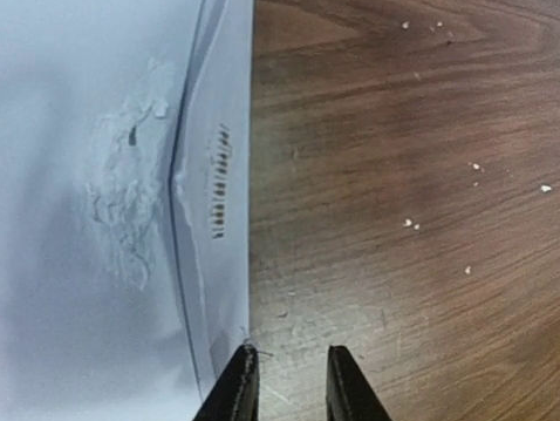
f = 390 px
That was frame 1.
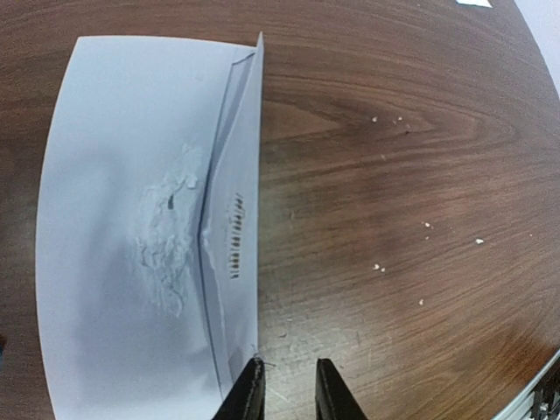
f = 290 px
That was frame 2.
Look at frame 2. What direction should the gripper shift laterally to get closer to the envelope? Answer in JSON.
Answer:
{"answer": "left"}
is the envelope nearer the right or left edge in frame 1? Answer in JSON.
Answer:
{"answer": "left"}
